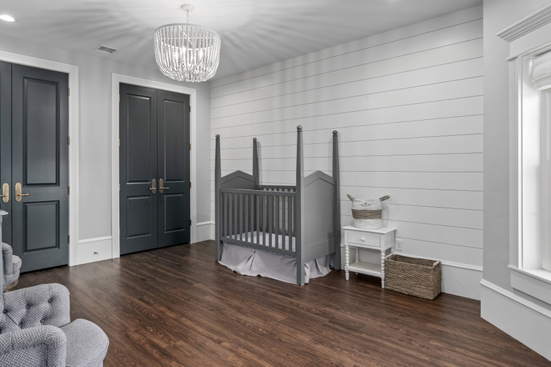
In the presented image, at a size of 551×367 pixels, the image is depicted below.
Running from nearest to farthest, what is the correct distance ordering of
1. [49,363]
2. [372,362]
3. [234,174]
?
[49,363] → [372,362] → [234,174]

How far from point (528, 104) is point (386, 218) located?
1.61 metres

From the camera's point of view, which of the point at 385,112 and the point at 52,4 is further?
the point at 385,112

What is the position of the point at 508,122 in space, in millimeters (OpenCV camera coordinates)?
(1594, -423, 2551)

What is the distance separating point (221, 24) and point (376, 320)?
2.92 meters

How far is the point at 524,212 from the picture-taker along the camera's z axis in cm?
248

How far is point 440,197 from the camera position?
3339 mm

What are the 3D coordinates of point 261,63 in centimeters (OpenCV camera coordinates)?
(-20, -160, 468)

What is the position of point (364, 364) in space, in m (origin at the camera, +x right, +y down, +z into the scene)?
(0.51, 1.05, 2.12)

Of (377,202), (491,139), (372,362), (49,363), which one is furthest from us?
(377,202)

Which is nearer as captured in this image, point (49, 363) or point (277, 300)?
point (49, 363)

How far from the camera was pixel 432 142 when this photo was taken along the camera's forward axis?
3373 millimetres

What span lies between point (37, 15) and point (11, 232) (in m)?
2.21

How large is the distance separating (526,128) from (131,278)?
142 inches

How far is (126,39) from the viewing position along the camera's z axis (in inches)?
144

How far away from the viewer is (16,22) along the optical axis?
3.13 meters

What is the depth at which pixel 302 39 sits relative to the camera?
3.82 metres

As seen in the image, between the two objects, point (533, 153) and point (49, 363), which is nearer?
point (49, 363)

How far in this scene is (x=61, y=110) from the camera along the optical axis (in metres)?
3.89

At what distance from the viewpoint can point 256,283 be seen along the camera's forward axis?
141 inches

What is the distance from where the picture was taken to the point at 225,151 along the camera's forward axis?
538cm

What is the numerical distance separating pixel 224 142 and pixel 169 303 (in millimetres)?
2926

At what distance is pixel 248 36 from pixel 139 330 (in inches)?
115
